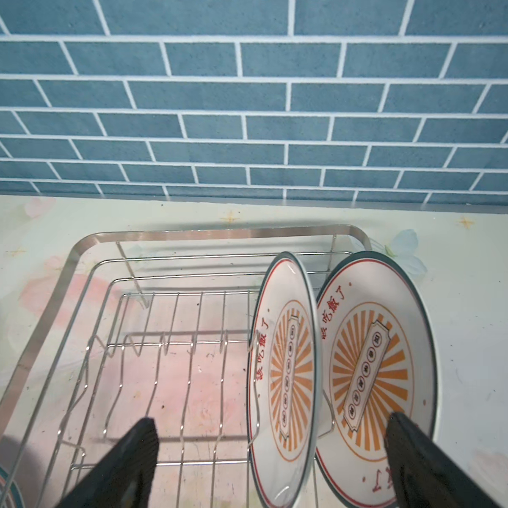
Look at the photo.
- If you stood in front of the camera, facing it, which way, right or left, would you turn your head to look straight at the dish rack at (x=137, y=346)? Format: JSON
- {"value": "right"}
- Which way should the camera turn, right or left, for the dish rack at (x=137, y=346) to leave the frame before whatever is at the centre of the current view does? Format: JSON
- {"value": "right"}
